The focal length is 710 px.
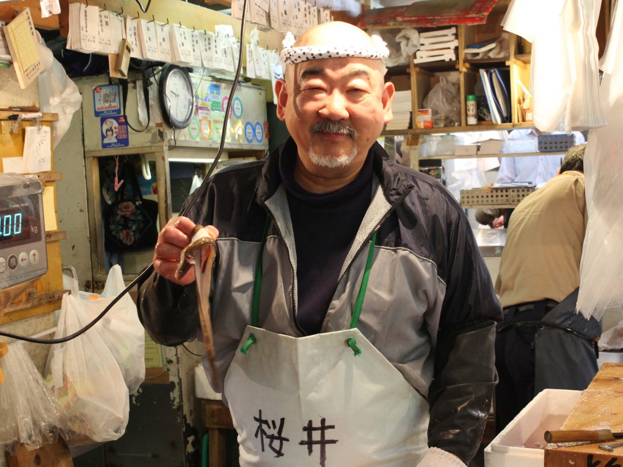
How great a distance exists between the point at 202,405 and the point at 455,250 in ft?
8.84

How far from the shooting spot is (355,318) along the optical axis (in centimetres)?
162

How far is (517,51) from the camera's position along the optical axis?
461cm

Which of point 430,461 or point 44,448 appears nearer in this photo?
point 430,461

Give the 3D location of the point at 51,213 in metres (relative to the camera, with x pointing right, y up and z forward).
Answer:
(-1.12, 0.09, 3.06)

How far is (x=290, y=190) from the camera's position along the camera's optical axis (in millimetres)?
1743

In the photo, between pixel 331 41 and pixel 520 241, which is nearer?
pixel 331 41

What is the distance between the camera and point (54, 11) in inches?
94.6

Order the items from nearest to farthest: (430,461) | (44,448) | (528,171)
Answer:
(430,461)
(44,448)
(528,171)

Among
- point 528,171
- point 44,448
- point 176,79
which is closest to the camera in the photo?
point 44,448

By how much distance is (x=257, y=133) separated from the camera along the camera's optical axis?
486 centimetres

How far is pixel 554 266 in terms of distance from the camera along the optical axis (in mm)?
3128

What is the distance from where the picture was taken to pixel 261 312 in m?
1.70

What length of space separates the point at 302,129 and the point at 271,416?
685 millimetres

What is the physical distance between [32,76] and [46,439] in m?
1.47

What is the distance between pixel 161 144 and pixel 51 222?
0.94 metres

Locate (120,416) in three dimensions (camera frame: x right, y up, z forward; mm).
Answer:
(-849, -816, 3153)

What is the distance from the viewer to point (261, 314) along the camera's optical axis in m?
1.70

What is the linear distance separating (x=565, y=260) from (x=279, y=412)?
191 cm

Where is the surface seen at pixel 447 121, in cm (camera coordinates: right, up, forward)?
(92, 76, 479)

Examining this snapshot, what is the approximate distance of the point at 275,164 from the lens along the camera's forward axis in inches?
70.8

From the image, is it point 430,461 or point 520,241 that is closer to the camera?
point 430,461

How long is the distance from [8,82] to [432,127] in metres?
2.78
